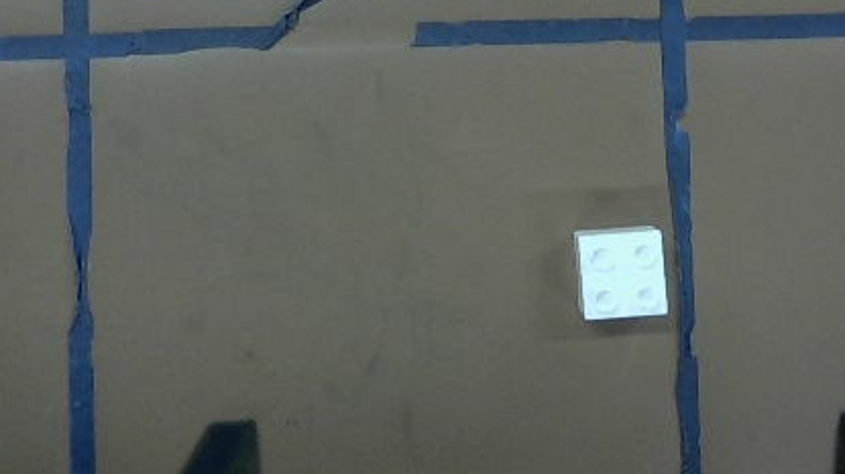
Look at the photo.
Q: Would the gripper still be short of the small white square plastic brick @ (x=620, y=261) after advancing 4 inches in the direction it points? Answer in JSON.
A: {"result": true}
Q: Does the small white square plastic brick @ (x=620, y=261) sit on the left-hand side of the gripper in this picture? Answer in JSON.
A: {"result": false}
